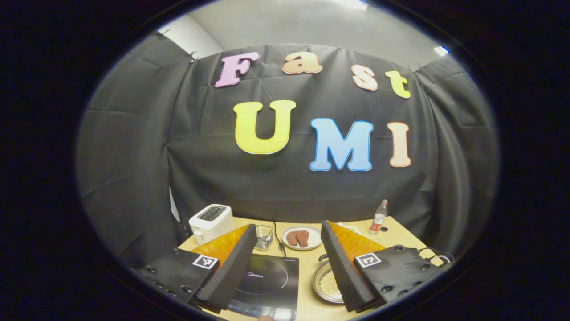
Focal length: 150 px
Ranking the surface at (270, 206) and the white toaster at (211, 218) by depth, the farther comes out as the surface at (270, 206).
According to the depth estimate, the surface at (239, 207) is thirty-three inches from the camera.
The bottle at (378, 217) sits twenty-three inches from the camera.
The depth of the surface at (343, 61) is twenty-six inches.
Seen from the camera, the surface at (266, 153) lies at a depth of thirty-one inches.
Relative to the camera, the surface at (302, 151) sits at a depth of thirty inches.
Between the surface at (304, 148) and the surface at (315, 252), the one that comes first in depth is the surface at (315, 252).
